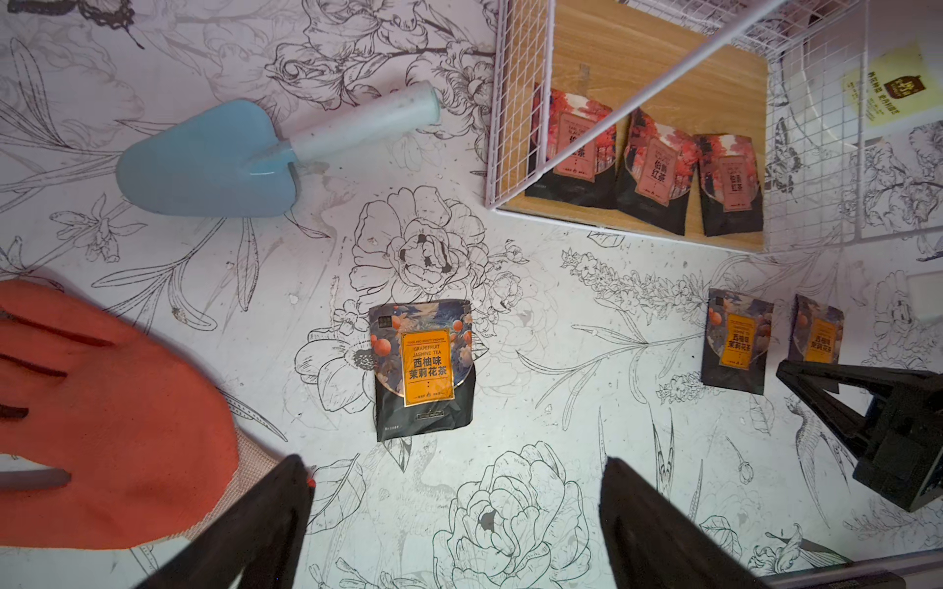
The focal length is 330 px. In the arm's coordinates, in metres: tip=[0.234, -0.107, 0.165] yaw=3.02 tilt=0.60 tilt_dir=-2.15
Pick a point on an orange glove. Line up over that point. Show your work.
Orange glove: at (129, 420)
Spot straight below the gripper: (397, 377)
Offset right in the image: about -0.155 m
Offset up in the image: about -0.015 m
Image right, in the arm's axes = (cos(yaw), sin(yaw)) = (cos(3.02), sin(3.02)) = (-0.993, 0.121)
Image up, in the arm's axes = (-sin(yaw), cos(yaw)) = (-0.121, -0.993)
Move = offset right * image right + offset up * image up = -0.155 * (-0.993, 0.121) + (-0.015) * (-0.121, -0.993) = (0.156, -0.004) m
New position = tip + move = (0.234, -0.107) + (0.156, -0.004) = (0.390, -0.111) m
Length of the move = sqrt(0.156^2 + (-0.004)^2) = 0.156 m
Lined up before the move (within 0.02 m)? 0.156 >= 0.02, so no
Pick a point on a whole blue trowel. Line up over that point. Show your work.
Whole blue trowel: at (211, 168)
Spot straight below the gripper: (397, 377)
Offset right in the image: about -0.118 m
Offset up in the image: about 0.131 m
Image right, in the arm's axes = (cos(yaw), sin(yaw)) = (cos(3.02), sin(3.02)) = (-0.993, 0.121)
Image up, in the arm's axes = (-sin(yaw), cos(yaw)) = (-0.121, -0.993)
Move = offset right * image right + offset up * image up = -0.118 * (-0.993, 0.121) + 0.131 * (-0.121, -0.993) = (0.101, -0.144) m
New position = tip + move = (0.234, -0.107) + (0.101, -0.144) = (0.335, -0.251) m
Length of the move = sqrt(0.101^2 + (-0.144)^2) = 0.176 m
Lined up before the move (within 0.02 m)? 0.176 >= 0.02, so no
